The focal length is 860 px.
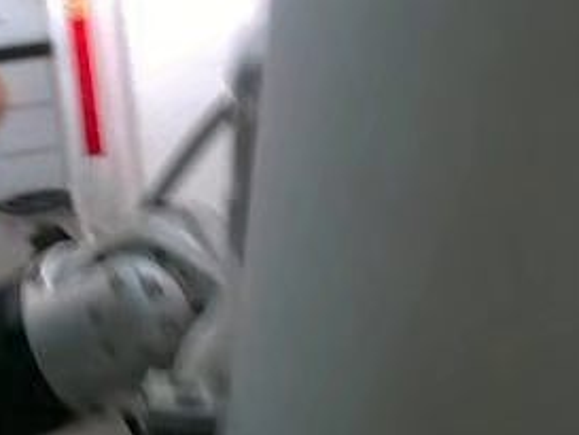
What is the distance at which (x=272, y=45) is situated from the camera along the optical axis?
84 millimetres

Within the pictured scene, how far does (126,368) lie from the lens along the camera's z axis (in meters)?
0.291

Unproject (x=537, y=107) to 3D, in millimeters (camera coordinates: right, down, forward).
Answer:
(19, -9, 70)

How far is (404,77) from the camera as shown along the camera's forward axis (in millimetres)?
74

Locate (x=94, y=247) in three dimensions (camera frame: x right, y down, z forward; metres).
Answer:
(-0.070, 0.011, 0.305)

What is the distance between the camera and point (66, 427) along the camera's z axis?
1.018ft

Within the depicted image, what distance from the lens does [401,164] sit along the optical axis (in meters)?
0.077

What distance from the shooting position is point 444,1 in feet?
0.232

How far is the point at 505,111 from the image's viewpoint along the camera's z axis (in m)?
0.071

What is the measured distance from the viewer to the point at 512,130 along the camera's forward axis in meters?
0.071

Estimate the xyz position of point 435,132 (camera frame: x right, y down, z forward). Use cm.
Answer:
(1.2, -0.7, 7.4)

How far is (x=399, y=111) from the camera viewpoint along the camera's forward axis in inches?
2.96
